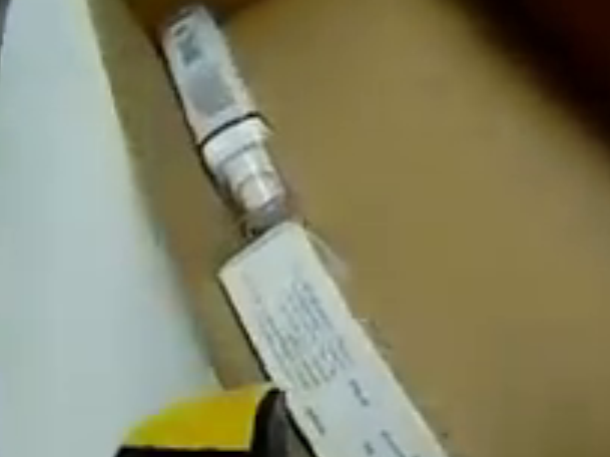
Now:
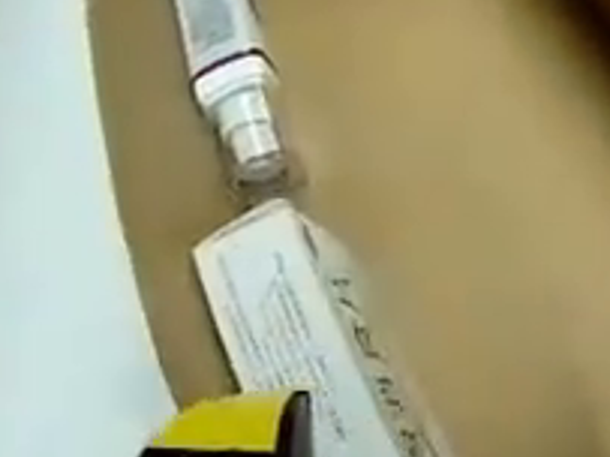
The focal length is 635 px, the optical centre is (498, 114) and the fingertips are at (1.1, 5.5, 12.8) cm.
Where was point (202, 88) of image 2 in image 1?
[210, 152]
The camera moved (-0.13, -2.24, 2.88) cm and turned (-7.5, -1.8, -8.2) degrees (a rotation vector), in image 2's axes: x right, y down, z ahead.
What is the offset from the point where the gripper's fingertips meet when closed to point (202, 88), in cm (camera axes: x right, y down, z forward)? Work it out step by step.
Same point in image 1: (210, 152)
Lens distortion: large, but it mostly cancels out here
Corrected for the turn = (210, 152) rotated by (7.5, 1.8, 8.2) degrees = (236, 29)
Parallax in y = 29 - 88 = -59 px
Pixels from centre = 29 - 114 = -85 px
Depth = (focal length * move down - pixels from centre * move ahead) / parallax = (635 * (-2.24) - (-85) * 2.88) / (-59) = (-1422.4 - (-244.8)) / (-59) = -1177.6 / (-59) = 20.0 cm
Right of the camera ~ -10.1 cm
Down from the camera ~ -0.9 cm
Offset = (right, down, depth) - fingertips = (-10.1, -0.9, 20.0) - (1.1, 5.5, 12.8) = (-11.2, -6.4, 7.2) cm
Between the fingers? no
